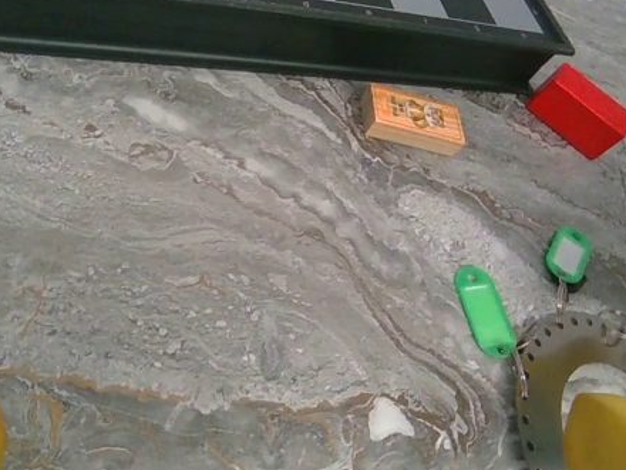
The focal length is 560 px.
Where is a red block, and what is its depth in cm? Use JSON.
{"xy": [569, 103], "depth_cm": 37.1}
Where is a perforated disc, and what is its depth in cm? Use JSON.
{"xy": [575, 342], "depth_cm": 29.3}
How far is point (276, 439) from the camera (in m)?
0.218
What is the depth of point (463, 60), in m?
0.355
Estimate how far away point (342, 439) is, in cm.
22.7
